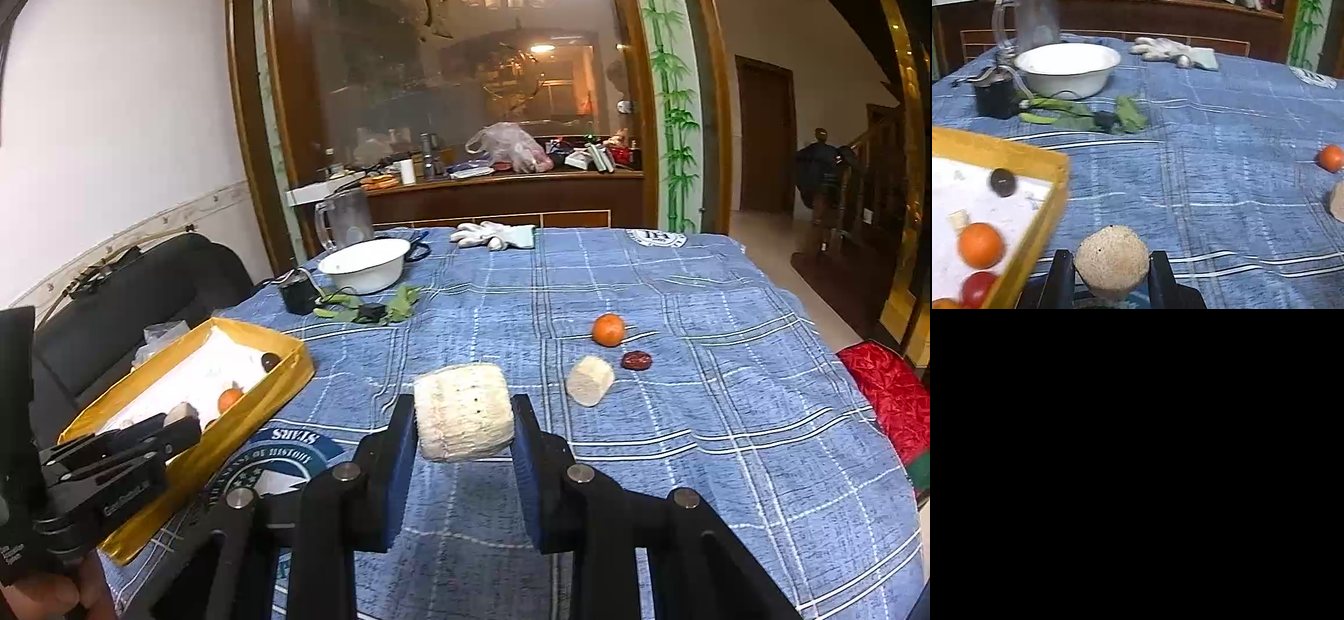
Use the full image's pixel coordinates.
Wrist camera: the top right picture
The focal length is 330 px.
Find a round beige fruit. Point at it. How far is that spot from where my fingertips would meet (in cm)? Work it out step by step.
Where the fingertips would meet: at (1110, 260), depth ≈ 13.1 cm
Round beige fruit: at (1110, 263), depth ≈ 11.6 cm
Ahead = object depth - fingertip depth = 11.6 - 13.1 = -1.5 cm
Right of the fingertips ≈ 0.0 cm
Down from the fingertips ≈ -0.3 cm
Total distance = √(ahead² + right² + down²) = √((-1.5)² + 0.0² + (-0.3)²) = 1.5 cm
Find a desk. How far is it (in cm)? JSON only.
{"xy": [1248, 145], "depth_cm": 37.6}
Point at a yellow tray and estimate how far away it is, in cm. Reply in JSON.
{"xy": [1029, 240], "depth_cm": 21.4}
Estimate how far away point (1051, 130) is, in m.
0.356
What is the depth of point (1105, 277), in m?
0.114
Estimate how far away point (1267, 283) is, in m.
0.217
